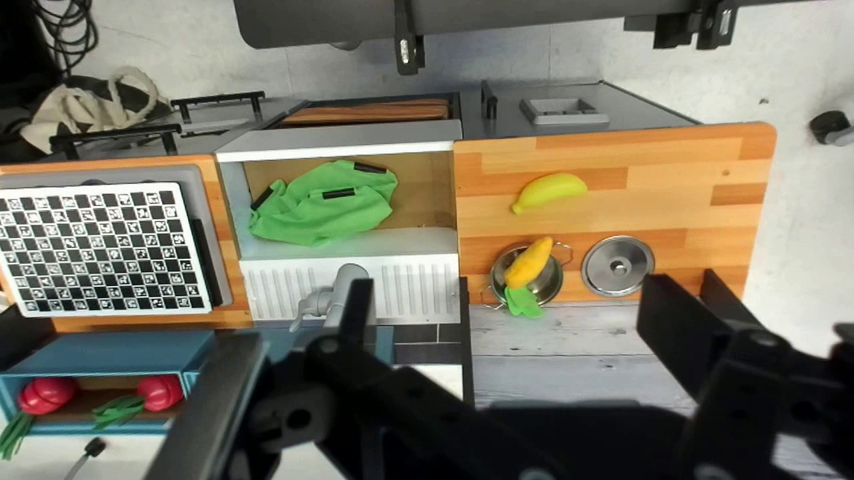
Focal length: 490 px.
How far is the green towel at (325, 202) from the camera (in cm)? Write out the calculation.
True span ~ 24.7 cm
Opposite edges: (249, 225), (397, 181)
Apparent span = sqrt((397 - 249)**2 + (225 - 181)**2) = 154 px
Depth = focal length * true span / apparent span = 490 * 24.7 / 154 = 78.6 cm
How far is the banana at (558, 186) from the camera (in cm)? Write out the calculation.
True span ~ 8.2 cm
Opposite edges: (517, 199), (581, 179)
Apparent span = sqrt((581 - 517)**2 + (199 - 179)**2) = 67 px
Depth = focal length * true span / apparent span = 490 * 8.2 / 67 = 60.0 cm
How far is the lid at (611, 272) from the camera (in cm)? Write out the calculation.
True span ~ 9.1 cm
Opposite edges: (596, 292), (638, 239)
Apparent span = sqrt((638 - 596)**2 + (292 - 239)**2) = 68 px
Depth = focal length * true span / apparent span = 490 * 9.1 / 68 = 65.6 cm
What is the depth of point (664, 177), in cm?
60.5
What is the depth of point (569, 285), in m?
0.680
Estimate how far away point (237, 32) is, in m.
1.144
